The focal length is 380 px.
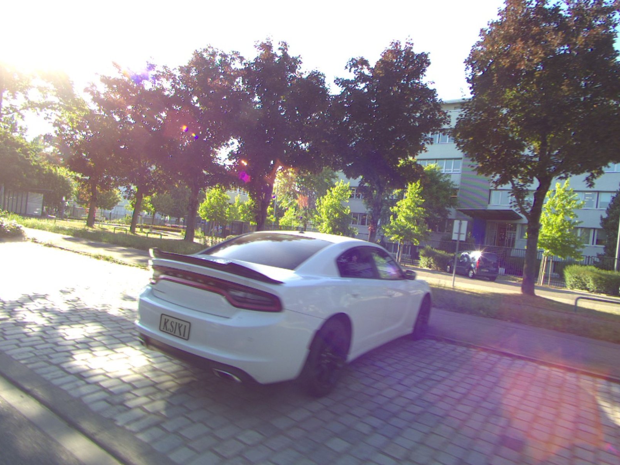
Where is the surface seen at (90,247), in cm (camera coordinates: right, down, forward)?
(-861, 57, 1546)

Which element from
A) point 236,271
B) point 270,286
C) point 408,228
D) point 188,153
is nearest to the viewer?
point 270,286

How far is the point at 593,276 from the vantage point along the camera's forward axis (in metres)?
23.4

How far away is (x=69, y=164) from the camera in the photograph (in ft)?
96.7

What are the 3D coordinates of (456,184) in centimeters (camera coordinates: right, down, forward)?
(1809, -568, 4645)

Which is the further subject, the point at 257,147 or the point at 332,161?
the point at 332,161

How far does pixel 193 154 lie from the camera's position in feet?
73.9

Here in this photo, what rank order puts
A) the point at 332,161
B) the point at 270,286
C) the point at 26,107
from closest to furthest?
the point at 270,286 → the point at 26,107 → the point at 332,161

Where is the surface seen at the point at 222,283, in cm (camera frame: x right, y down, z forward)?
(-69, 39, 308)

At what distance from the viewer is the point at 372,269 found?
4.56 m

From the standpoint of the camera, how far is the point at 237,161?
18.6 meters

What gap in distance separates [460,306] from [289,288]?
7.78m

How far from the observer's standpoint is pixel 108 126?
2636cm

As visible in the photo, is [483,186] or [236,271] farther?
[483,186]

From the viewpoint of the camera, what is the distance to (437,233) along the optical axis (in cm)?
4738

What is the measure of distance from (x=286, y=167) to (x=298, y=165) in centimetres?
72

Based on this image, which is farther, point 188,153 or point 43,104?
point 188,153

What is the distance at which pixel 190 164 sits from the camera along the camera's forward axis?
22901 mm

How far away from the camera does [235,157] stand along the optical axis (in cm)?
1878

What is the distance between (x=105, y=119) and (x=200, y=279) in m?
29.5

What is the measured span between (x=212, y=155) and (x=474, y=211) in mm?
27545

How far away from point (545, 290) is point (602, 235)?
22.5 m

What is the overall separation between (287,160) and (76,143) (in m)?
20.2
